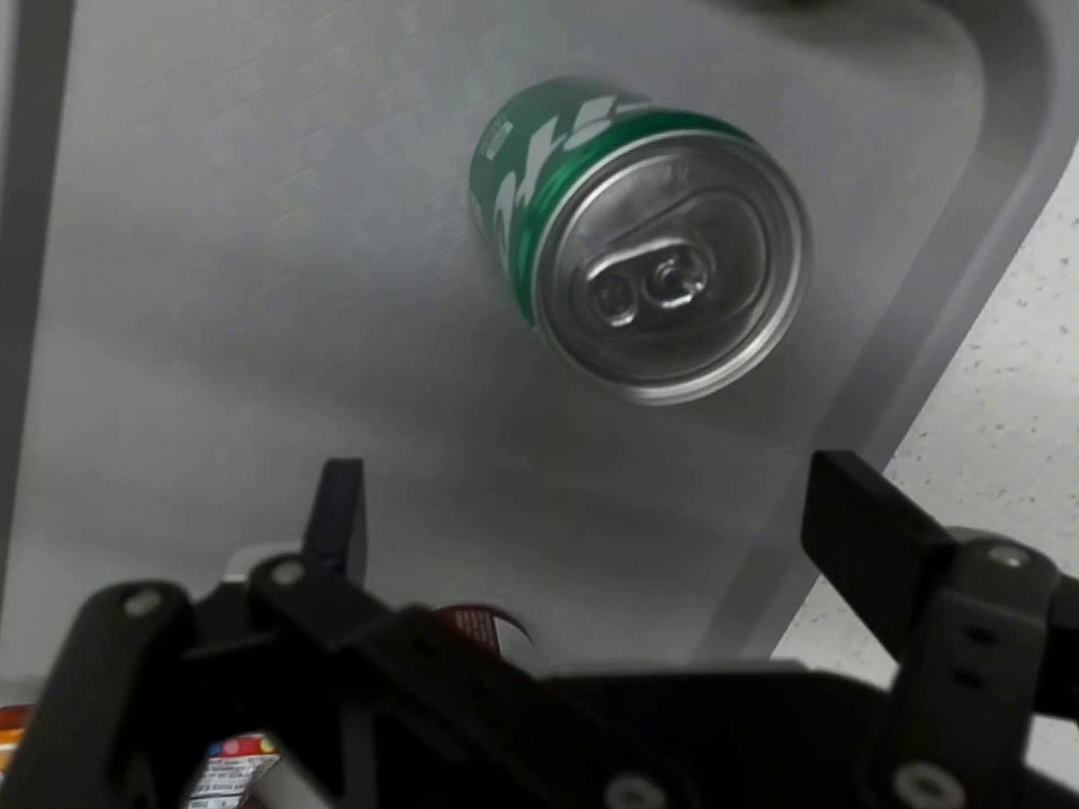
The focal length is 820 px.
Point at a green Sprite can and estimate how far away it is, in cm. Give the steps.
Location: (641, 217)
Edges: (536, 329), (737, 128)
Size in pixels = sqrt((737 - 536)**2 + (329 - 128)**2) = 284 px
Real size ~ 5.0 cm
Distance from the camera = focal length * real size / size in pixels = 820 * 5.0 / 284 = 14.4 cm
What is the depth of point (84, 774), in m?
0.078
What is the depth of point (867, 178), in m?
0.256
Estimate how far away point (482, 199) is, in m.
0.217
